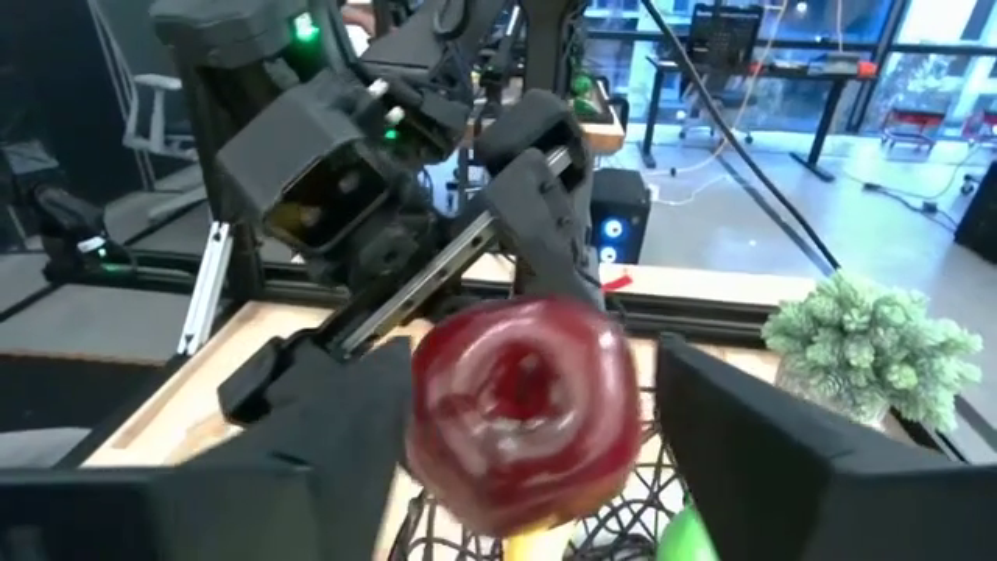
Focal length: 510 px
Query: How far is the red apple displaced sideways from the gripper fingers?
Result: 0.1 inches to the left
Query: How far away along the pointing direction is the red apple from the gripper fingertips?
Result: 0.6 inches
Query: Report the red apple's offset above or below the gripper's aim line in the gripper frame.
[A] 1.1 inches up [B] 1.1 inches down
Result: B
